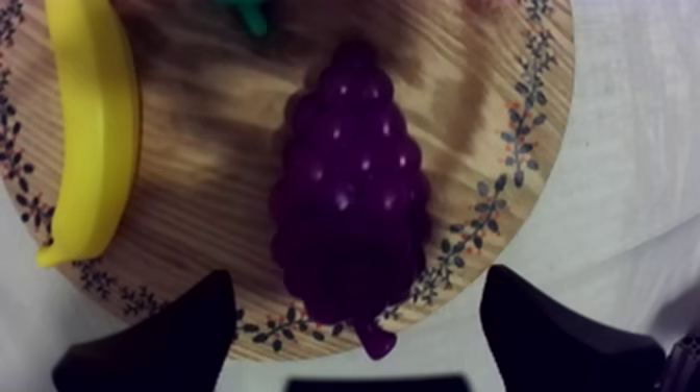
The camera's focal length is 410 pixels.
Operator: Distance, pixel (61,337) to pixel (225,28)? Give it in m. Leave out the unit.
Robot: 0.228
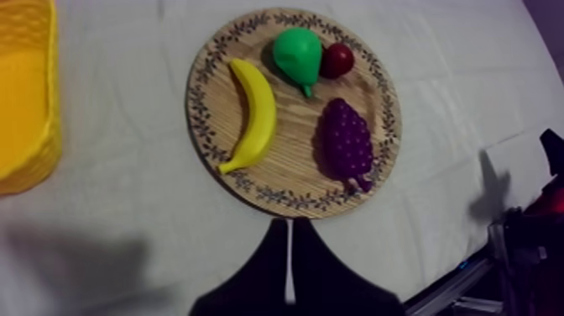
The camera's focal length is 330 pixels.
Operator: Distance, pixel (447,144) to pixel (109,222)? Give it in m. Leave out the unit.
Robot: 0.554
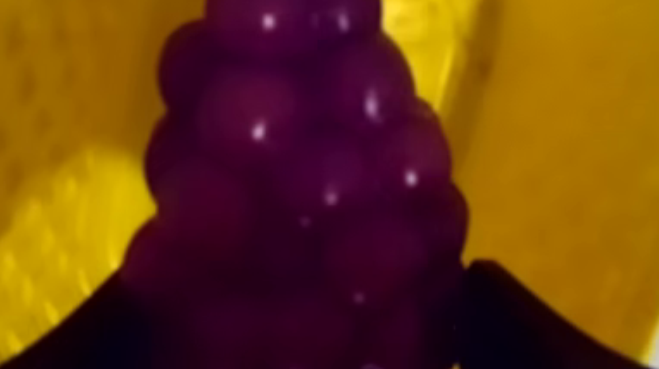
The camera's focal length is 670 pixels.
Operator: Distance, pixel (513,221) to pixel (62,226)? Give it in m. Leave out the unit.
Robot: 0.159
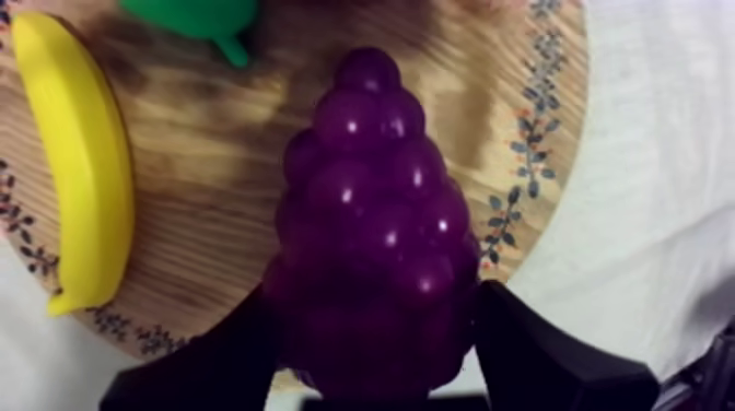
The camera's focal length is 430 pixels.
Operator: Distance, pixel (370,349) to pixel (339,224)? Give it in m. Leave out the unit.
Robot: 0.035
